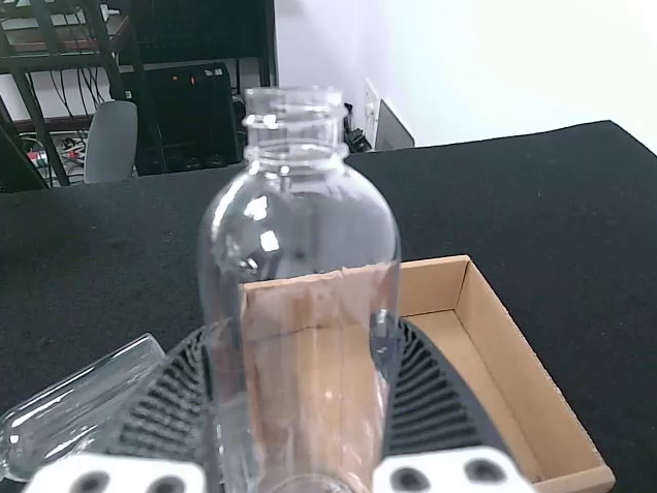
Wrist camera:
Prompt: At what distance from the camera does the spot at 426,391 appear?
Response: 9.7 cm

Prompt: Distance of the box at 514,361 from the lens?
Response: 26.7 cm

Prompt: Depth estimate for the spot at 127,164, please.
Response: 64.7 cm

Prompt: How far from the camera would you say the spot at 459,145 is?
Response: 48.6 cm

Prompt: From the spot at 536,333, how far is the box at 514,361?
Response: 6.5 cm

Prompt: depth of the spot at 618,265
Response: 36.4 cm

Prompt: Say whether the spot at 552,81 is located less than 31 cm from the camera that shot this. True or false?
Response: False

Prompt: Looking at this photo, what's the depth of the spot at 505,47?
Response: 71.0 cm

